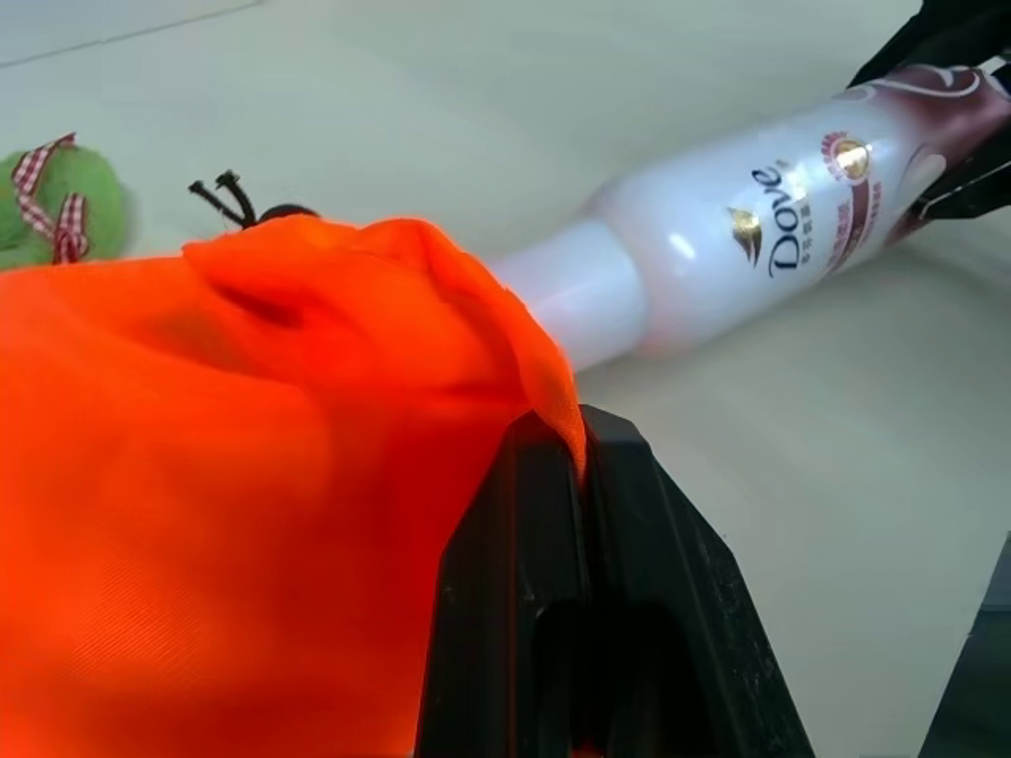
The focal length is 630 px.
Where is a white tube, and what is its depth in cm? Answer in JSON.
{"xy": [689, 245], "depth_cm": 13.2}
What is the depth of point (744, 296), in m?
0.142
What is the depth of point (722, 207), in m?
0.135
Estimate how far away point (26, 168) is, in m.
0.184
